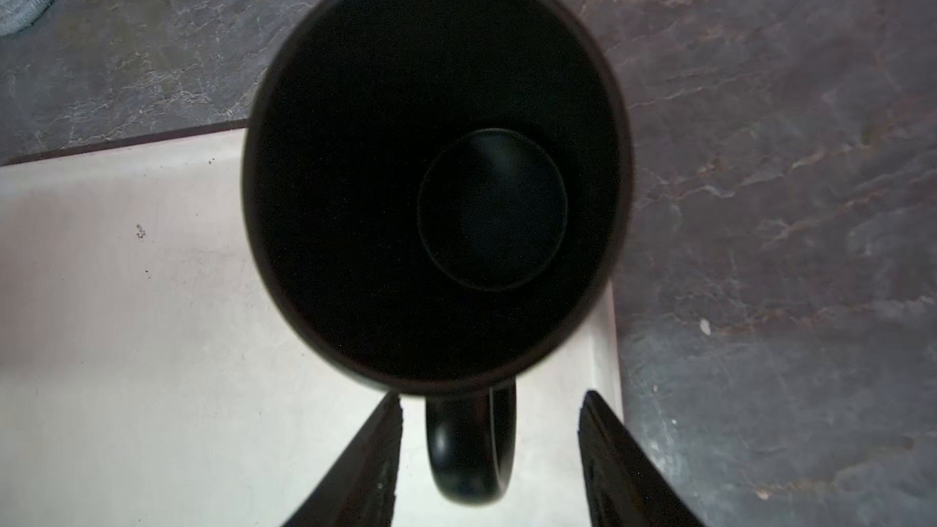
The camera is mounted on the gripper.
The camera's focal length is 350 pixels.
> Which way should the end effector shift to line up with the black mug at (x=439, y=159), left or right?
The black mug at (x=439, y=159)? left.
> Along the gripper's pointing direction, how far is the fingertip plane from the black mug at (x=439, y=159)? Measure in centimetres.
Something like 9cm.
